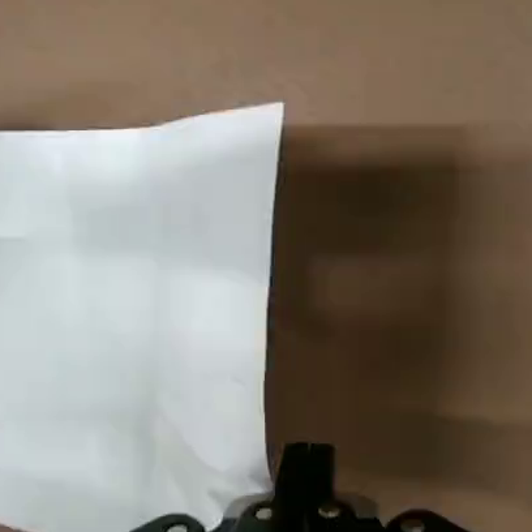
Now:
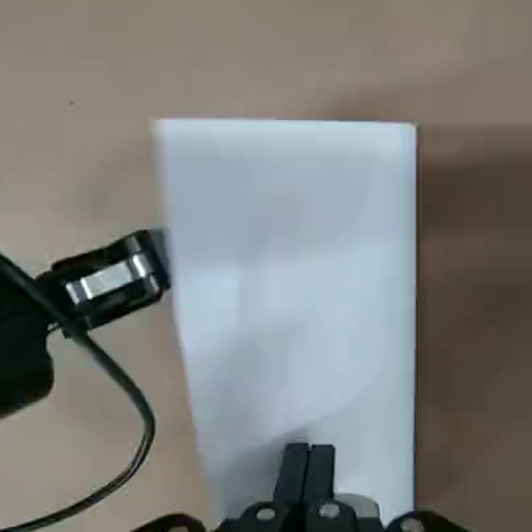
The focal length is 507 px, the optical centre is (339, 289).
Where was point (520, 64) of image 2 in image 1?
[154, 75]
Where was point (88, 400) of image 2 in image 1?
out of view
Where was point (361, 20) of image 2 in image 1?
[7, 11]
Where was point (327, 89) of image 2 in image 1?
out of view
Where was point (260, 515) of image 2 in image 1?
on the gripper
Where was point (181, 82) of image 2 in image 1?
out of view
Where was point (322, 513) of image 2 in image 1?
on the gripper
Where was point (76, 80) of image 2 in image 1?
out of view
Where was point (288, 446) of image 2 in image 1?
on the gripper
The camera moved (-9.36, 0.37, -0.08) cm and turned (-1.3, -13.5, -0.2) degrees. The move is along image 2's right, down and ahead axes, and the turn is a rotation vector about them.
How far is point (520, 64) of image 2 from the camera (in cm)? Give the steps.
In image 1: (154, 75)
Lens distortion: small
With the camera's turn undone = (154, 75) rotated by (1.3, 13.5, 0.2) degrees = (280, 73)
Disparity in x = 280 - 520 = -240 px
Pixels from centre = 280 - 339 = -59 px
Depth = (focal length · move right - pixels from centre · move ahead) / disparity = (507 · (-9.36) - (-59) · (-0.08)) / (-240) = (-4745.52 - 4.72) / (-240) = -4750.24 / (-240) = 19.8 cm
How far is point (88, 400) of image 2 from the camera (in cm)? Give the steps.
In image 1: out of view, so can't triangulate
Estimated depth ≈ 41.4 cm
